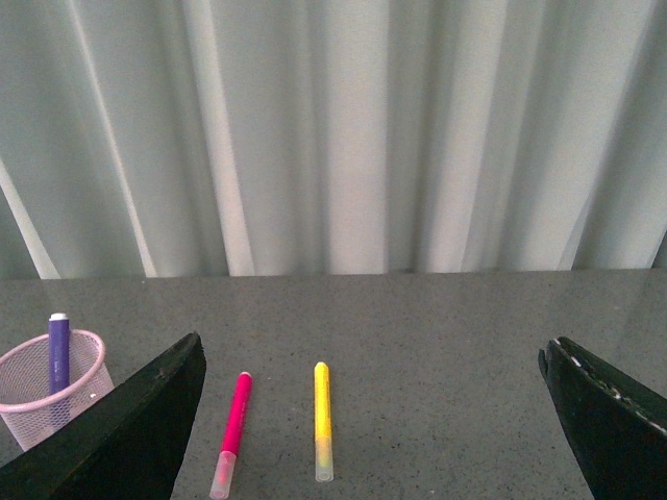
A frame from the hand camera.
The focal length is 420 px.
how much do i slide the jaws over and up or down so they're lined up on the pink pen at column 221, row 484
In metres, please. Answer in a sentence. It needs 0.101 m left and 0.265 m down.
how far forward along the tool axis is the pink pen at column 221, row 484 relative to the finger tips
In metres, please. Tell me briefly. 0.123 m ahead.
